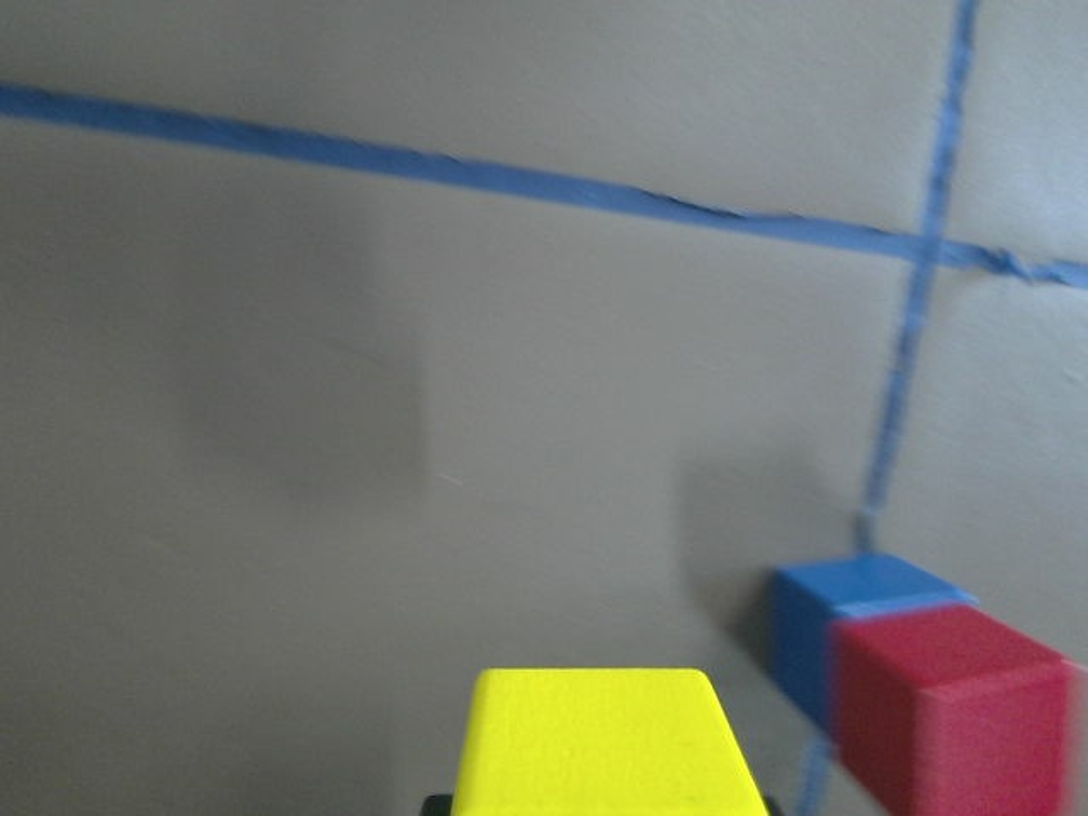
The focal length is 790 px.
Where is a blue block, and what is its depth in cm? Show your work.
Location: (803, 658)
Edge pixels: (773, 673), (907, 561)
Span in the image = sqrt((907 - 773)^2 + (673 - 561)^2) = 175 px
Real span: about 6.7 cm
Distance = focal length * real span / span in the image = 790 * 6.7 / 175 = 30.2 cm
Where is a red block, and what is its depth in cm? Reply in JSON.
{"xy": [954, 706], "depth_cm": 21.2}
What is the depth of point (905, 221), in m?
0.305
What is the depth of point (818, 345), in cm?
30.4
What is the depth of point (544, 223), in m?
0.276
